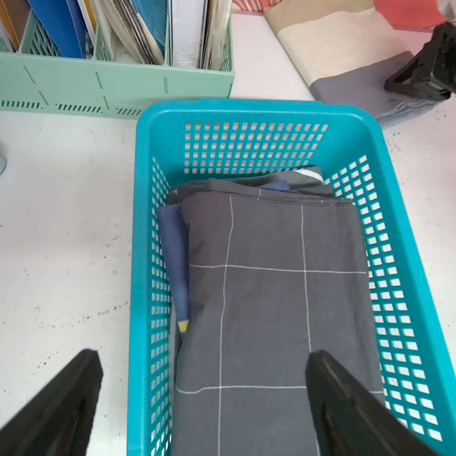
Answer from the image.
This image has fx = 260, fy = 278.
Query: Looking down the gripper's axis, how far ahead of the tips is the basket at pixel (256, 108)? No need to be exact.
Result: 9 inches.
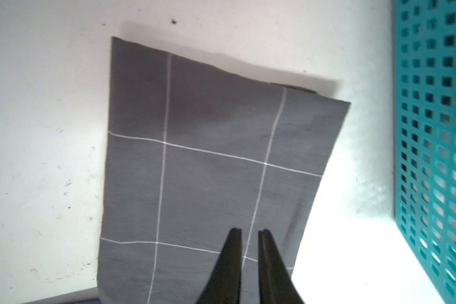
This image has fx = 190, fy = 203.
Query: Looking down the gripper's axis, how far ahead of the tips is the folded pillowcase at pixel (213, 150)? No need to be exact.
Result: 3 inches.
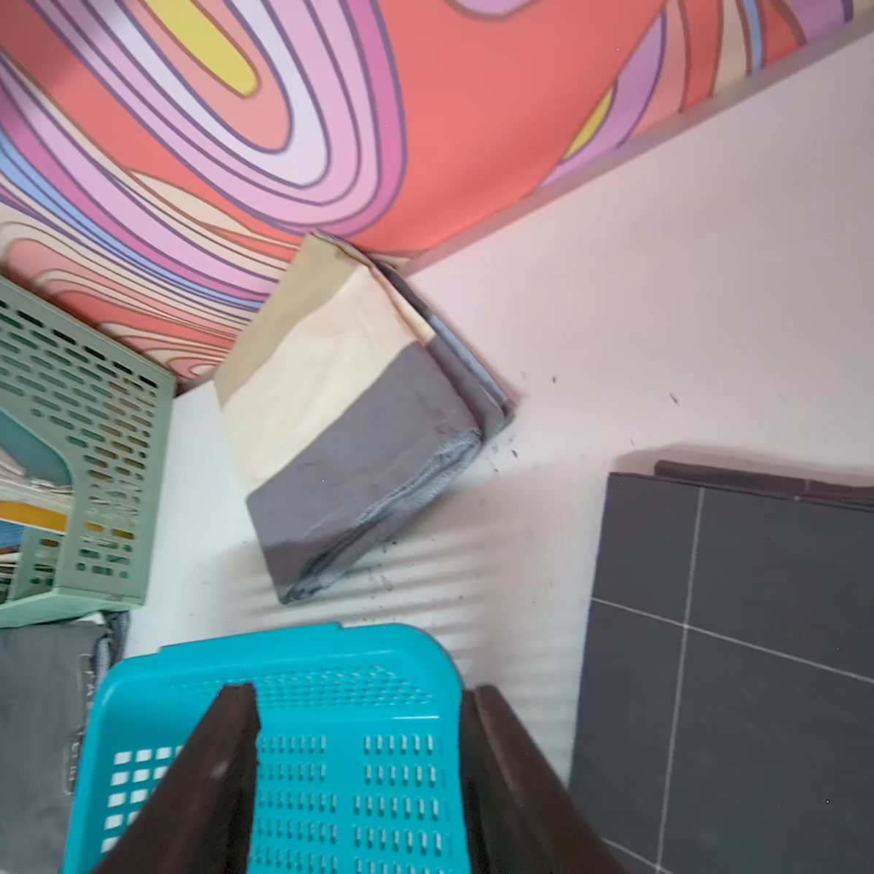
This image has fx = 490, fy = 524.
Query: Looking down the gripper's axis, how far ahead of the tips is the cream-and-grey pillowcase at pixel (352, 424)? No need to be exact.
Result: 12 inches.
